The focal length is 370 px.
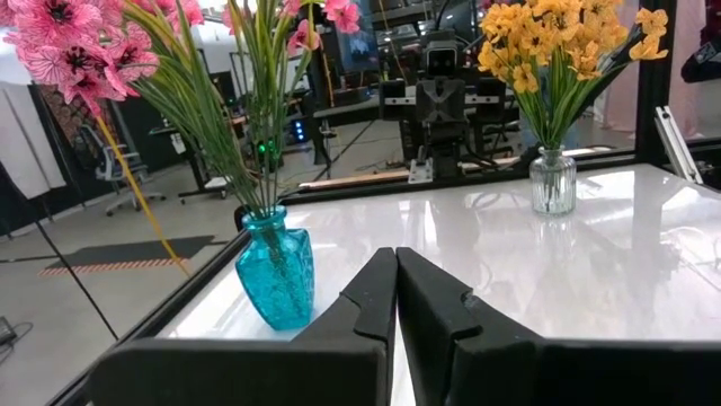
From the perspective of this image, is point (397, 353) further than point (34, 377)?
No

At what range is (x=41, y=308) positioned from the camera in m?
2.37

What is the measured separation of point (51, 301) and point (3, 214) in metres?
2.31

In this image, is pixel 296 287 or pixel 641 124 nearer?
pixel 296 287

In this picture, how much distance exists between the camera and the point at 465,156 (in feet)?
2.54

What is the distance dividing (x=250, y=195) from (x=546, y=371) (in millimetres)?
348

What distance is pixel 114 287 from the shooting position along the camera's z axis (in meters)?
2.47

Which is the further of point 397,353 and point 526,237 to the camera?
point 526,237

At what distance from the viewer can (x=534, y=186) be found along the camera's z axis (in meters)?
0.54

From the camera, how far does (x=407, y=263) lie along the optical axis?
0.09 meters

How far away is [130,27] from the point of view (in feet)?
0.74

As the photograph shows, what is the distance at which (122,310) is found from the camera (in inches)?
84.86

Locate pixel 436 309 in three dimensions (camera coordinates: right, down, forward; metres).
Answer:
(0.014, 0.020, 0.070)

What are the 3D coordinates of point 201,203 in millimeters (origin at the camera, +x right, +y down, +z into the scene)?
(-1742, -32, 3903)

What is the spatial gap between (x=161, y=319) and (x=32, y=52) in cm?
34.2

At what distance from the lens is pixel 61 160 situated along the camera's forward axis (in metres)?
4.36

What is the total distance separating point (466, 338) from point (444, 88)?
515mm
